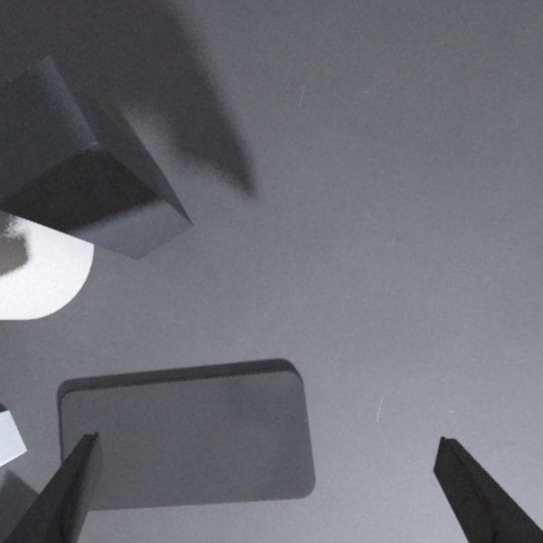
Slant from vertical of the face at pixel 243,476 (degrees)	90
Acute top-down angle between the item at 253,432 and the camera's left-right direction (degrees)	7
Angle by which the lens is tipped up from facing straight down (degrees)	7
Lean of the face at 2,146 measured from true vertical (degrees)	90
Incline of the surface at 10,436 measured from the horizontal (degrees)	90
